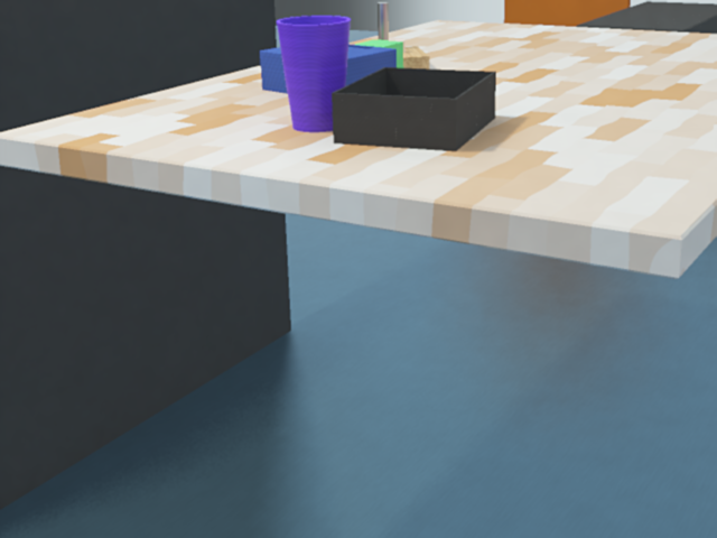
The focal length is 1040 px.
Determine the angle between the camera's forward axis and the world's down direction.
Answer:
around 70°
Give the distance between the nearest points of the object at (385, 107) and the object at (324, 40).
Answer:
around 12 millimeters
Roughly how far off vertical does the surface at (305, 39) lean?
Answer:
around 6°
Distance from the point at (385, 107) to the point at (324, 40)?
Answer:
around 92 millimeters
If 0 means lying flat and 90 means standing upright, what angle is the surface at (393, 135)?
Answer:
around 90°
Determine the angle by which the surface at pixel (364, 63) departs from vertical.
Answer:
around 0°
